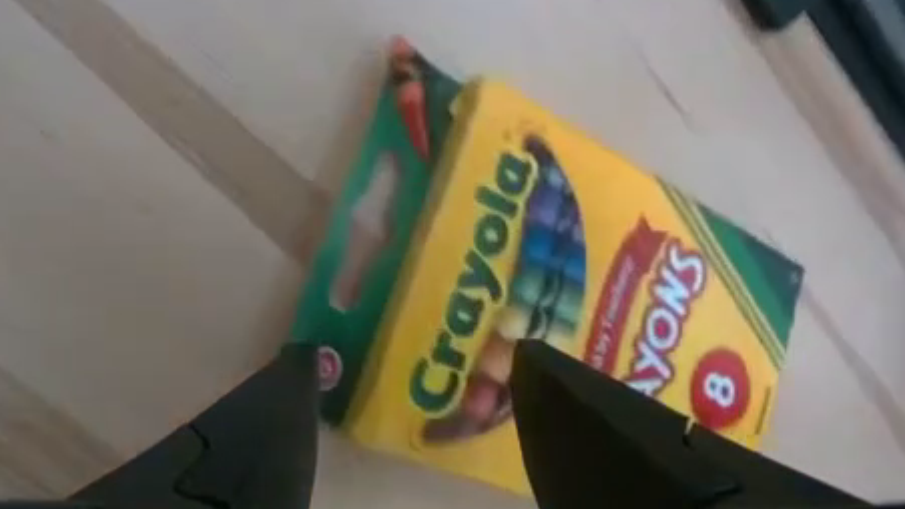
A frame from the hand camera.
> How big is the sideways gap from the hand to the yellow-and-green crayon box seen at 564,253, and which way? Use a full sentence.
The horizontal offset in the image from the tool tip to the yellow-and-green crayon box seen at 564,253 is 3 cm to the right.
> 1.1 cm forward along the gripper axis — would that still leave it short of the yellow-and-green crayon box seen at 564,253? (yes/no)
Yes
